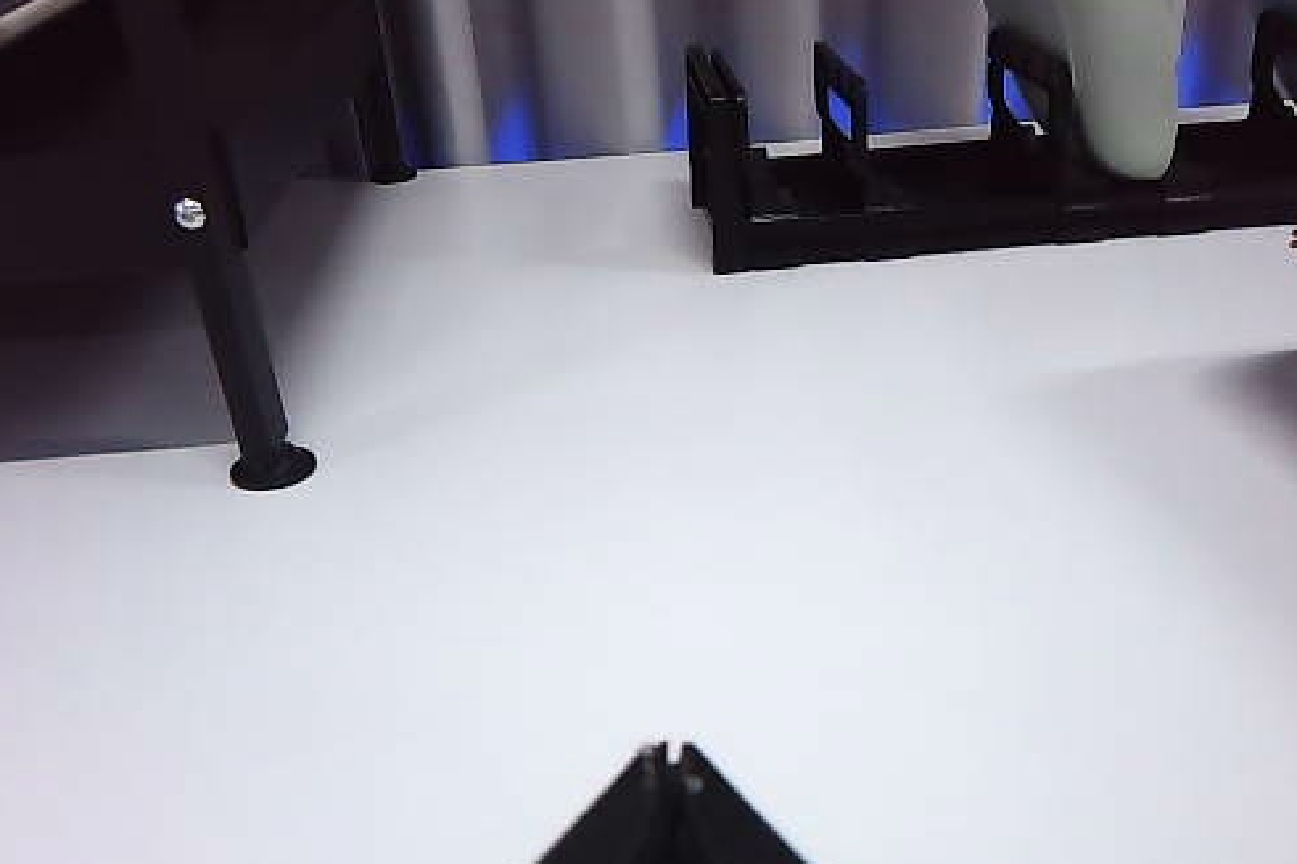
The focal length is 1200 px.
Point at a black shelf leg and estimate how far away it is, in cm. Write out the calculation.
Location: (270, 463)
Edge pixels: (193, 237), (280, 486)
Size in the image = √((280 − 193)² + (486 − 237)²) = 264 px
Real size ≈ 8.8 cm
Depth = focal length × real size ÷ size in the image = 1200 × 8.8 ÷ 264 = 40.0 cm
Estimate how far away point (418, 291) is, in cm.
56.4
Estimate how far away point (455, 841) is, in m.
0.271
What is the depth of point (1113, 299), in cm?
51.1
